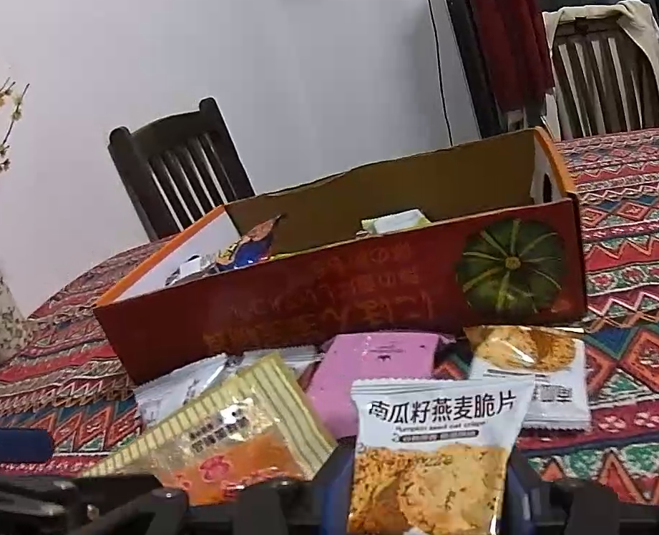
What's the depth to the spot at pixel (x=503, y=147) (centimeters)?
45.2 cm, roughly.
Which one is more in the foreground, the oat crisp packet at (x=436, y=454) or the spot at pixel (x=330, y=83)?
The nearer one is the oat crisp packet at (x=436, y=454).
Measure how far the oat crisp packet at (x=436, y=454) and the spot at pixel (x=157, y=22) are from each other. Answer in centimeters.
Somewhere around 136.2 cm.
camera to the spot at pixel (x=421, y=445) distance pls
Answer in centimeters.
Somewhere near 13.5 cm.
